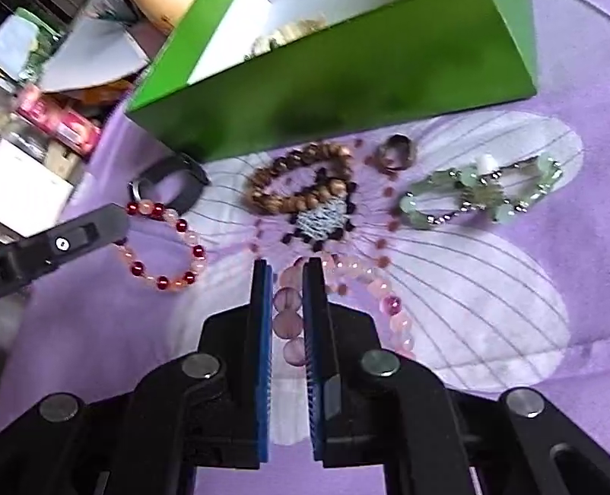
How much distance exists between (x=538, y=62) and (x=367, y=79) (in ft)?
0.289

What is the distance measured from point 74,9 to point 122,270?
318.7 centimetres

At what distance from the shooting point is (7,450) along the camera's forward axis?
2.15 inches

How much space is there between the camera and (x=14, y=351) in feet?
1.488

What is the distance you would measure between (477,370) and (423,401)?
0.103 meters

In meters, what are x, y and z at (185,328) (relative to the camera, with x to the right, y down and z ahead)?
(-0.073, 0.052, 0.282)

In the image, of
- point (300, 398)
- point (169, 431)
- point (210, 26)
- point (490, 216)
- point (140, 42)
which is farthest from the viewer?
point (140, 42)

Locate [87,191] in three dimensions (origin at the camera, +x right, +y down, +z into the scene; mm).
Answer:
(-261, -59, 517)

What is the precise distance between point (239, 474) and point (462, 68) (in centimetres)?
21.4

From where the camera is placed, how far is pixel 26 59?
650 millimetres

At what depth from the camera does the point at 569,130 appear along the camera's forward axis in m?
0.175

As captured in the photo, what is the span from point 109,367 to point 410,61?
0.282 meters

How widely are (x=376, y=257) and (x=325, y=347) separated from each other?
0.134m

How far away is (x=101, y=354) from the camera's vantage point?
1.077ft

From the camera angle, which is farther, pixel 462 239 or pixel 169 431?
pixel 462 239

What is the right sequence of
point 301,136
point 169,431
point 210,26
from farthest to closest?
point 210,26, point 301,136, point 169,431

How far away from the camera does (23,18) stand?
25.73 inches

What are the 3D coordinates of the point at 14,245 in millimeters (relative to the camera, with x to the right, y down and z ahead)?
(-118, 4, 166)

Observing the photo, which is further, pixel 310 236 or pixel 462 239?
pixel 310 236

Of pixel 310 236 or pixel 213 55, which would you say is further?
pixel 213 55

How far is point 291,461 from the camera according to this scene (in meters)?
0.193

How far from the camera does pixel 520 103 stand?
198 mm

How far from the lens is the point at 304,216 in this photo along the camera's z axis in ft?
0.858
